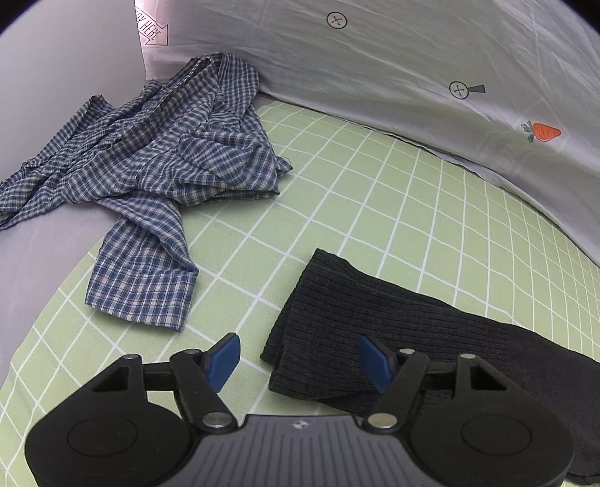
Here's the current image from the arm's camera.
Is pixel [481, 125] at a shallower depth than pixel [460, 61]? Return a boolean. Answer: False
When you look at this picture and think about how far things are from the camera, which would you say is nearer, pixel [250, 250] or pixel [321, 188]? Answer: pixel [250, 250]
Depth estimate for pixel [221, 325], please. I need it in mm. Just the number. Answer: 202
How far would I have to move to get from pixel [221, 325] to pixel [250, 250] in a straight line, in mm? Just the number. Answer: 71
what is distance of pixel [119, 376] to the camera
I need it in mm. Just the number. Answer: 78
